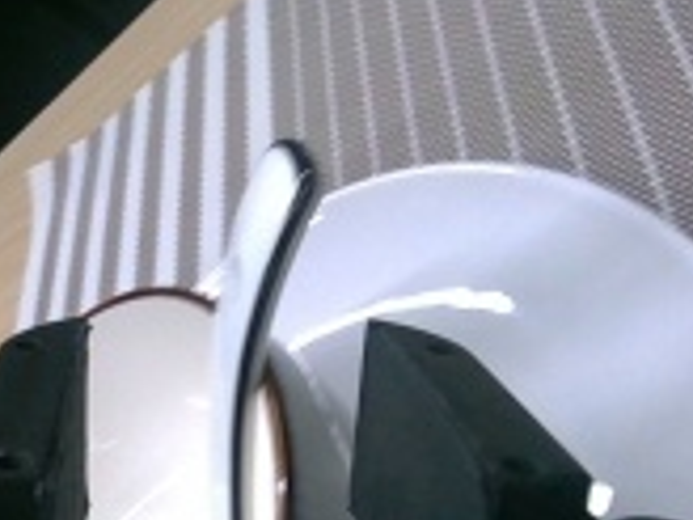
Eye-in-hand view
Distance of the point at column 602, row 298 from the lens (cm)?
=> 18.4 cm.
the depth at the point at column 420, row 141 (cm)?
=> 26.1 cm.
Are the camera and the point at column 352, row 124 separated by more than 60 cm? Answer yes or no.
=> No.
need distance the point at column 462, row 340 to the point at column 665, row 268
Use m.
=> 0.049 m.
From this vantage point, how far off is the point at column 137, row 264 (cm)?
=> 32.8 cm.
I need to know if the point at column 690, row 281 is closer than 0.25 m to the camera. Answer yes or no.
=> Yes.
